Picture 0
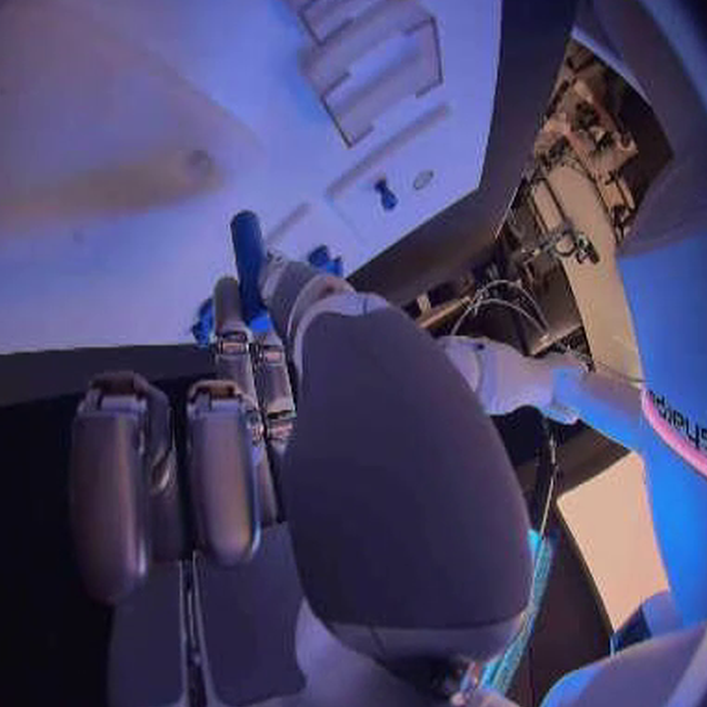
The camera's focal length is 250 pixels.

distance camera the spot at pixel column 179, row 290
18.5 centimeters

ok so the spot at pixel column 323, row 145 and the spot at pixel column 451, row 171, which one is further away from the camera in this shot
the spot at pixel column 451, row 171

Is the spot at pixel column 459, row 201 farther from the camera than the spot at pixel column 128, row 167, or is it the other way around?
the spot at pixel column 459, row 201

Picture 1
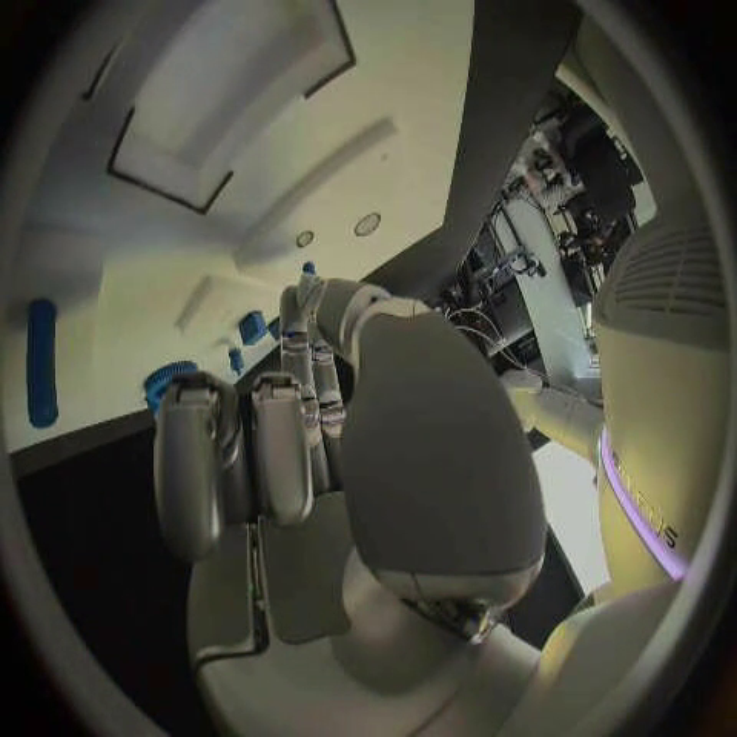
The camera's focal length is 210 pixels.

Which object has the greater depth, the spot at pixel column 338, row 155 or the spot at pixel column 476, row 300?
the spot at pixel column 476, row 300

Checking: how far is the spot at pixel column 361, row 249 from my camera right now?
18.1 centimeters

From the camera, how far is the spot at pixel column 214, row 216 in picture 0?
14.5 centimeters

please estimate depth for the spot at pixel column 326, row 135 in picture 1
7.1 centimeters

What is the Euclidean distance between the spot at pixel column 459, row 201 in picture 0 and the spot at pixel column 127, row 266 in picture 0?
36.9 centimeters

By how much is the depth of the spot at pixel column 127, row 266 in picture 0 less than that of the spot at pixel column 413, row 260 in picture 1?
16.3 centimeters

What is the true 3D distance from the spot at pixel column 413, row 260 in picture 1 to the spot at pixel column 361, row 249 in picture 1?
13.7 centimeters

